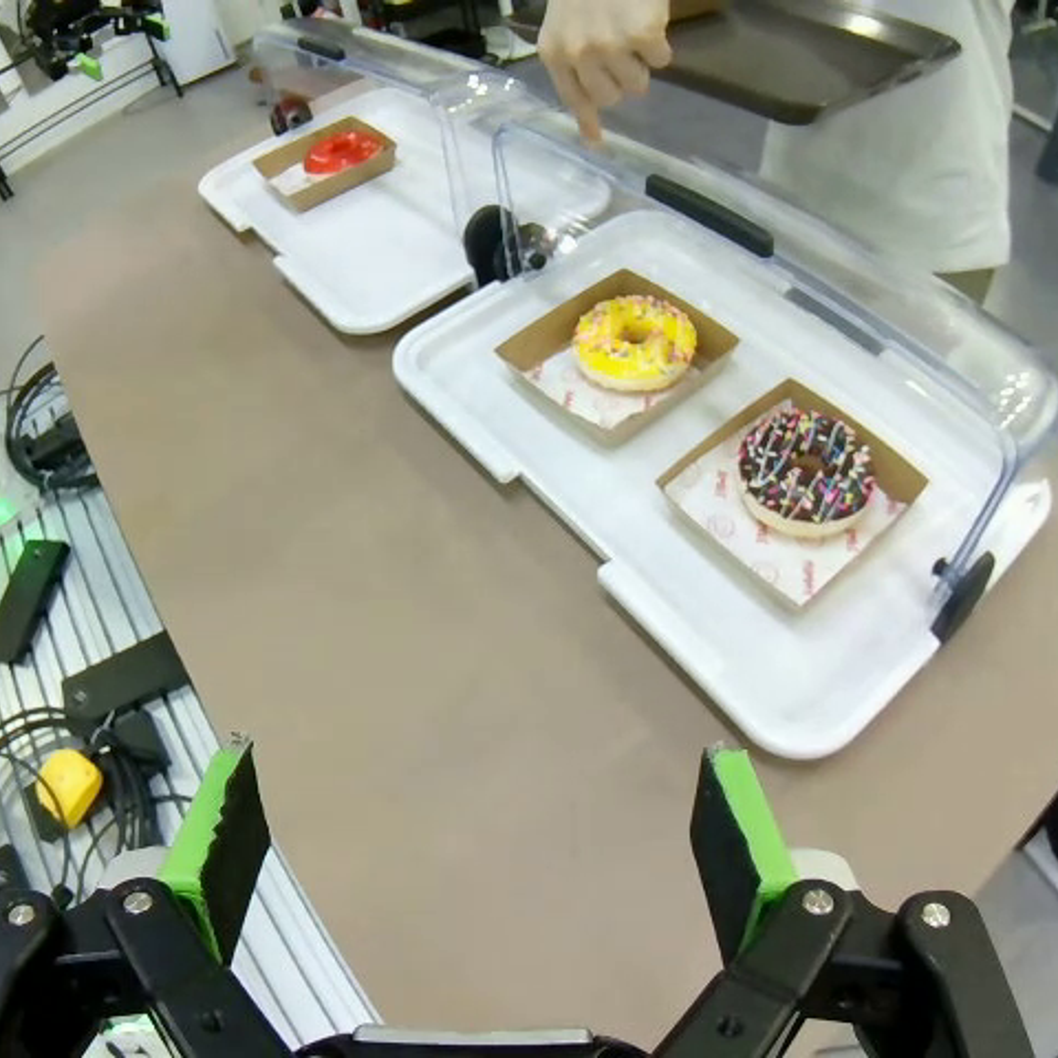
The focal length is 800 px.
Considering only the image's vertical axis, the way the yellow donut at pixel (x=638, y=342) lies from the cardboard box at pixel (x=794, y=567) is up.
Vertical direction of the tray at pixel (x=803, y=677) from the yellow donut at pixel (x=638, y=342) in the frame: down
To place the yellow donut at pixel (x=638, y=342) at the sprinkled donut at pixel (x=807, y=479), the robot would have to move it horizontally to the right in the image.
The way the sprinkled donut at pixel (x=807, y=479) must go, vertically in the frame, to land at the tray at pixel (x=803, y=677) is down.
